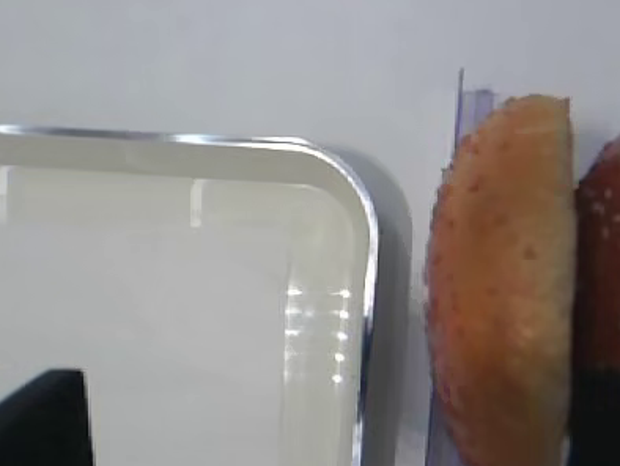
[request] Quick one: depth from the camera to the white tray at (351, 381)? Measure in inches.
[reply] 9.6in
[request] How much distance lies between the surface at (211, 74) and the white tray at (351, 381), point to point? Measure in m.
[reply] 0.112m
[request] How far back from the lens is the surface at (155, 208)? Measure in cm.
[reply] 26.1cm
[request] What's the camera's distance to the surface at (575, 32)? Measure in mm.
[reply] 237mm
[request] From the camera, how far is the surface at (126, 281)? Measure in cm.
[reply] 26.1cm
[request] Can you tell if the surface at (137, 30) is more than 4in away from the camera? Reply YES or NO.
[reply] YES
